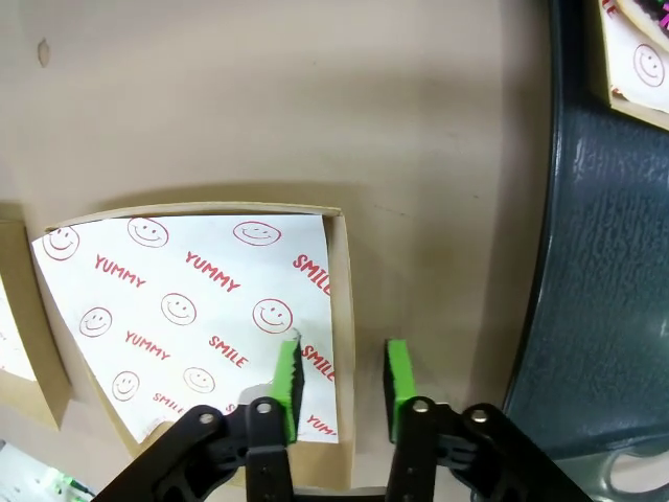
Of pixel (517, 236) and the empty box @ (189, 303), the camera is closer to pixel (517, 236).
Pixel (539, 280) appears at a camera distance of 0.125 m.
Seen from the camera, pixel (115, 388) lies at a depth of 0.167 m.
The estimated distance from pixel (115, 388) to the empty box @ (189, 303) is 0.067 m.
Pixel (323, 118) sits 0.134 m from the camera.
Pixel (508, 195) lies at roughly 0.136 m from the camera.
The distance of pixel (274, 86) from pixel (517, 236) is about 0.112 m.
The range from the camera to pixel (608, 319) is 0.140 m.
